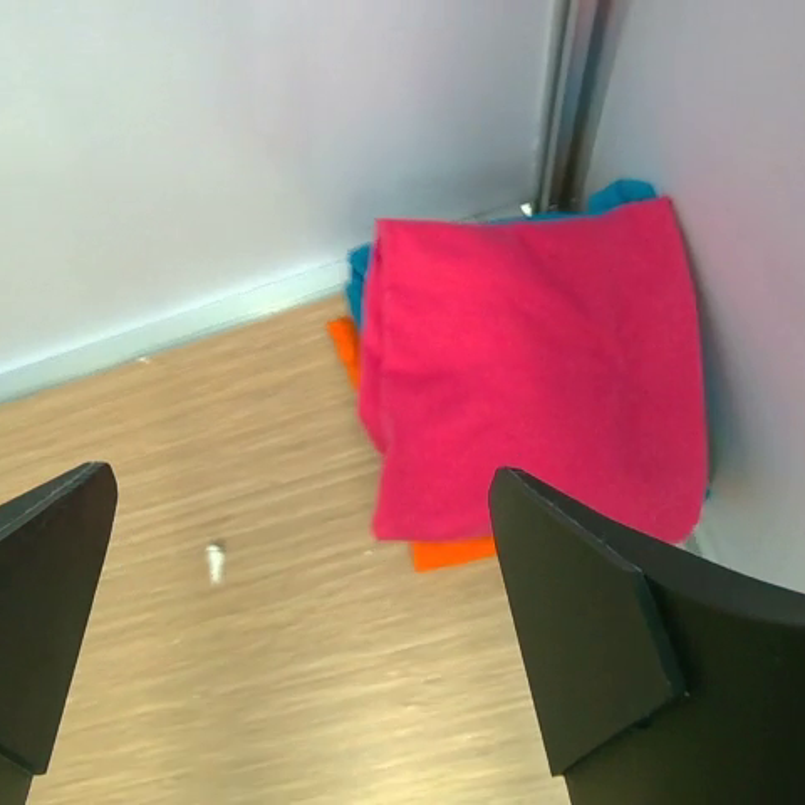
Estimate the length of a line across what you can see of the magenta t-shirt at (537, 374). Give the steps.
Actual size ~ 20.6 cm
Edges: (358, 393), (701, 357)
Size in pixels = sqrt((701 - 358)**2 + (393 - 357)**2) = 345 px
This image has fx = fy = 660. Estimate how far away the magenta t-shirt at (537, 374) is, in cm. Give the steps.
Depth = focal length * actual size / size in pixels = 660 * 20.6 / 345 = 39.4 cm
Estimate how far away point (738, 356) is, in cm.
35.4
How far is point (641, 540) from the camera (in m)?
0.10
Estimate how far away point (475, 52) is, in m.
0.40
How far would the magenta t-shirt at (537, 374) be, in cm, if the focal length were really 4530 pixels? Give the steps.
Depth = focal length * actual size / size in pixels = 4530 * 20.6 / 345 = 270.5 cm
